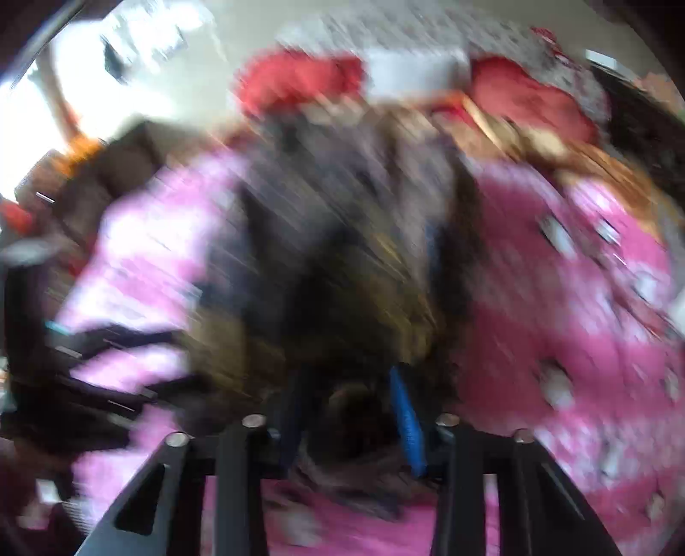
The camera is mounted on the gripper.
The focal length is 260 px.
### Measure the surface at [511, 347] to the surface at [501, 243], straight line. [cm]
Approx. 8.8 cm.

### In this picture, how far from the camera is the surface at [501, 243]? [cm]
Approx. 18.9 cm.

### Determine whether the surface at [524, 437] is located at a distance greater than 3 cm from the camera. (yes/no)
Yes.

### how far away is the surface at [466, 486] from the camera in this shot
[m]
Approx. 0.047 m.

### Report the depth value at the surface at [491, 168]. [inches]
Approx. 8.7 in.

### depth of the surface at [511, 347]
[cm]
Approx. 16.1 cm.

